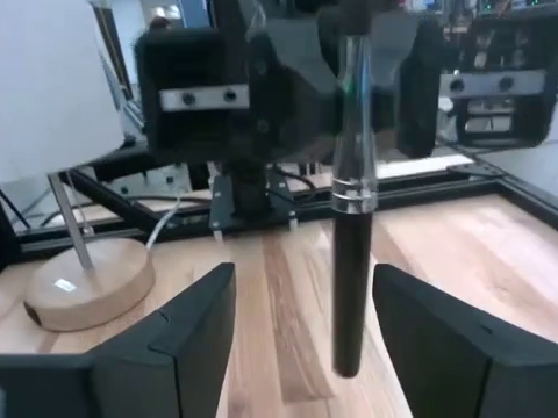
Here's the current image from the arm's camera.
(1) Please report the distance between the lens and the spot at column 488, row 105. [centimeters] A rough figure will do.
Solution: 17 cm
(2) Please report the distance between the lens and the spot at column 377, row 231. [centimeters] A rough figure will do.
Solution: 51 cm
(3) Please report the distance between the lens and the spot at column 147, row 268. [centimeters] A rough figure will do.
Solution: 44 cm
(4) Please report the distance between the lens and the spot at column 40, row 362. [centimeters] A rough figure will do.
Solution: 4 cm
